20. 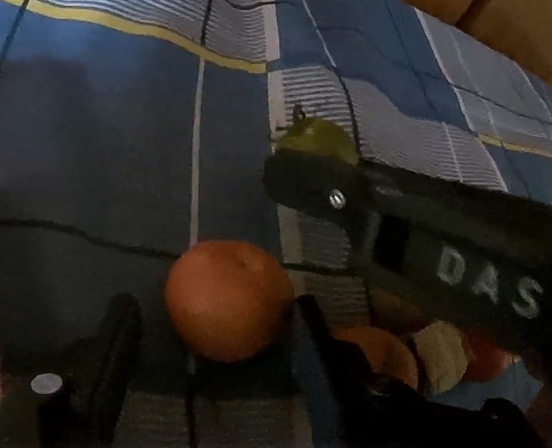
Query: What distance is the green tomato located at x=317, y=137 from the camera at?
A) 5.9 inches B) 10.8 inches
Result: A
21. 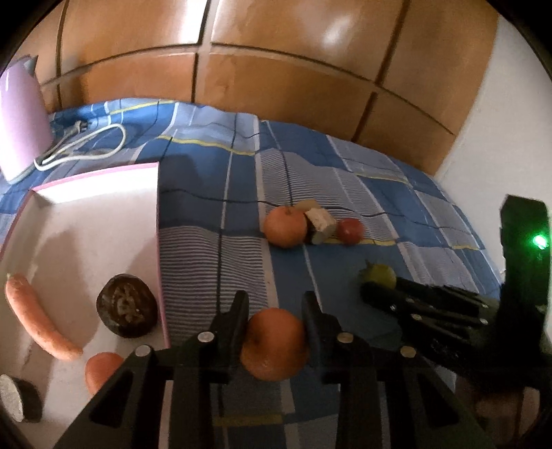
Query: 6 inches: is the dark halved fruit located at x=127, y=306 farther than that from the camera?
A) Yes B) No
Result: B
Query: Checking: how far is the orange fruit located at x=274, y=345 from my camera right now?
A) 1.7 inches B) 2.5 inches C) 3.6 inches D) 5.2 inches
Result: C
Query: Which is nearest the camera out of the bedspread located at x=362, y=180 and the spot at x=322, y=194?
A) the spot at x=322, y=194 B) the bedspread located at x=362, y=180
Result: A
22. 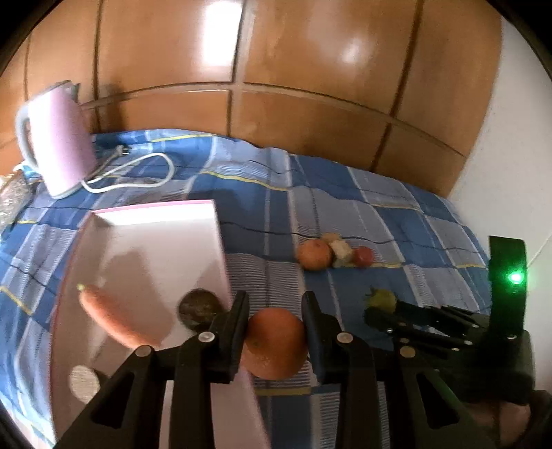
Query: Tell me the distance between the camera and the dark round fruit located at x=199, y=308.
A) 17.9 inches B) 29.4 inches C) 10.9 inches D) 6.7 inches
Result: D
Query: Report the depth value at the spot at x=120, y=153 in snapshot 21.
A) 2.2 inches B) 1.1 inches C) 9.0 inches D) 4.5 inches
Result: C
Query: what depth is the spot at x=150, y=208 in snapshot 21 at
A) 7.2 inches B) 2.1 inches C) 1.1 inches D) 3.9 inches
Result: A
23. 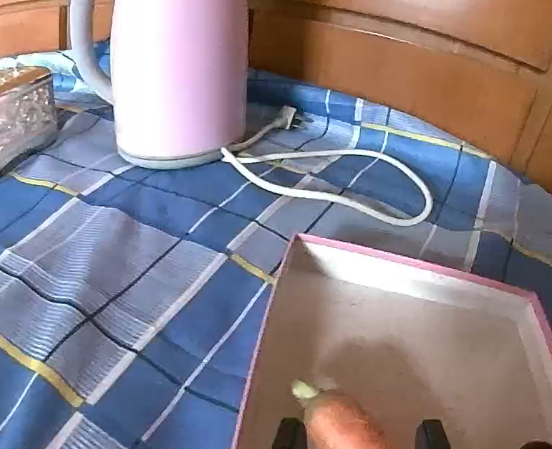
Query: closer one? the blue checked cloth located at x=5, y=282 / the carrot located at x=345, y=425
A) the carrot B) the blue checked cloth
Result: A
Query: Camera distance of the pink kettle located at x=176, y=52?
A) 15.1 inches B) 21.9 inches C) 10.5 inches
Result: A
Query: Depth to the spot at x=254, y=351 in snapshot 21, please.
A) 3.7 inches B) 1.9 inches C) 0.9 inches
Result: A
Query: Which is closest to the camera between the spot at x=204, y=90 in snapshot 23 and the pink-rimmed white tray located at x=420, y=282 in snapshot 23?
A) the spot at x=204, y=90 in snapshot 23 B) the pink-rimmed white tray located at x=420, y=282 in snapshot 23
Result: B
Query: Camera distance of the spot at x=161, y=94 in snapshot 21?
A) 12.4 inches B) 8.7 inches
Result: A
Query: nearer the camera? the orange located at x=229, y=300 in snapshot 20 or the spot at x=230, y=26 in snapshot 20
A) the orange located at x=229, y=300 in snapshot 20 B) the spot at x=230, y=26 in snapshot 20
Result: A
